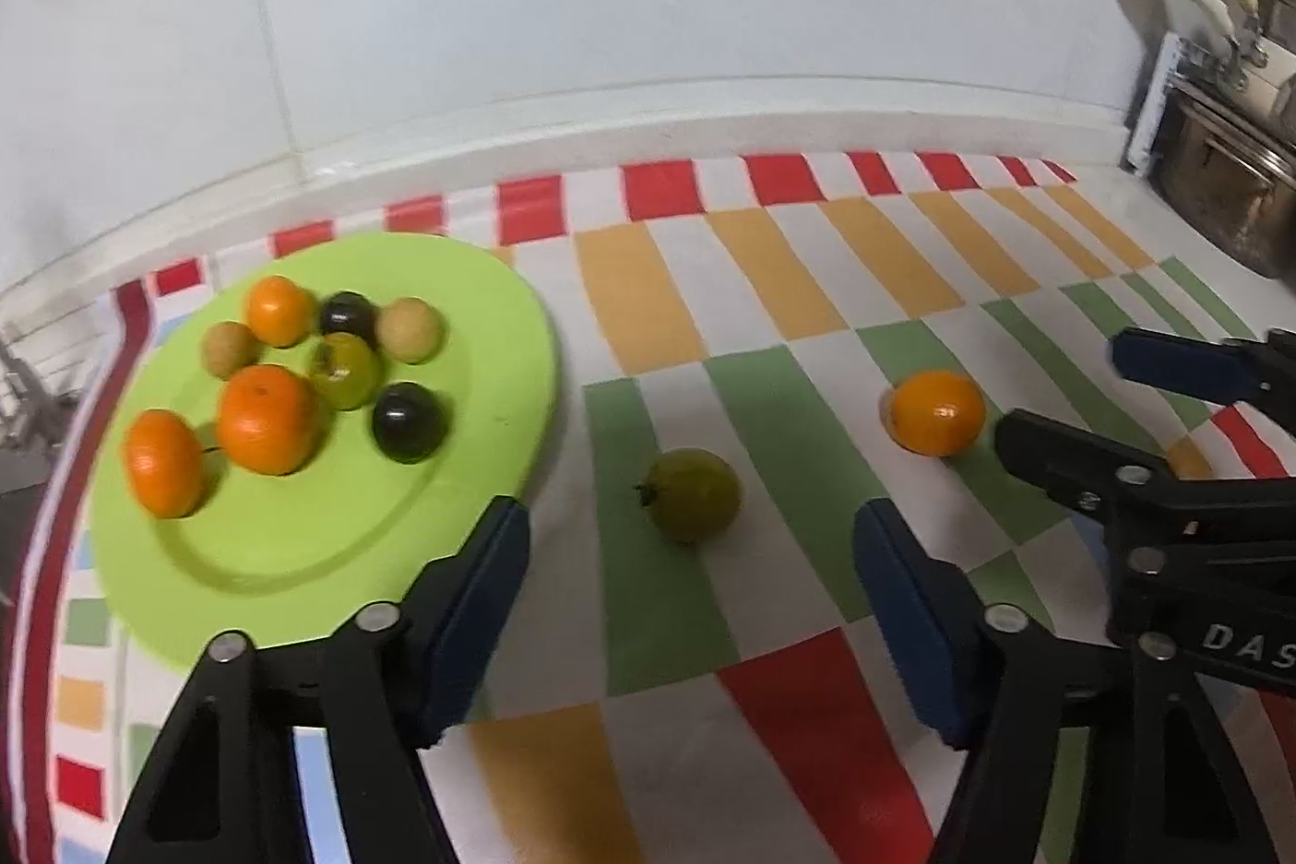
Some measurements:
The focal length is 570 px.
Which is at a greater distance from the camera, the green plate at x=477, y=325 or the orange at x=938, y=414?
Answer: The green plate
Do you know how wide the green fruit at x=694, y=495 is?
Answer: About 2.8 cm
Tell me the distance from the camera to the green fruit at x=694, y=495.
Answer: About 15.5 cm
